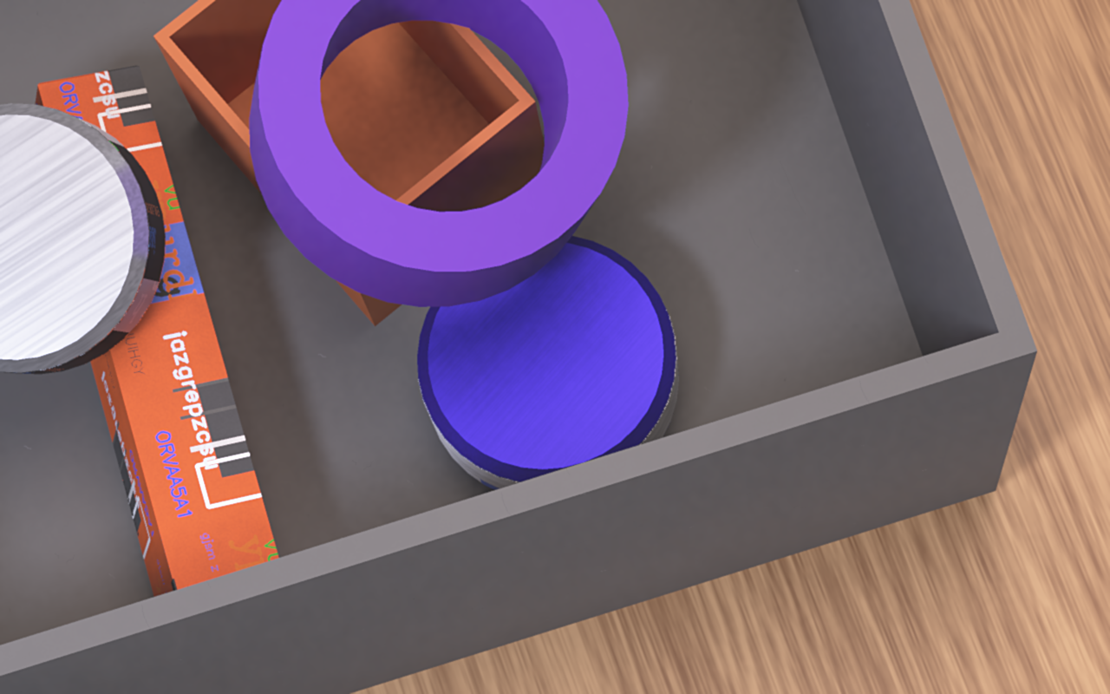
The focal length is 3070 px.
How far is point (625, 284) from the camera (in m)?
1.005
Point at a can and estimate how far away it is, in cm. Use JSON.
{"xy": [551, 368], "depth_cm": 99.9}
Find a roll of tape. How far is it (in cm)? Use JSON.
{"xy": [408, 237], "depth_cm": 92.0}
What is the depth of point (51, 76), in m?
1.077
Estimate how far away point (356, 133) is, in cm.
106.0
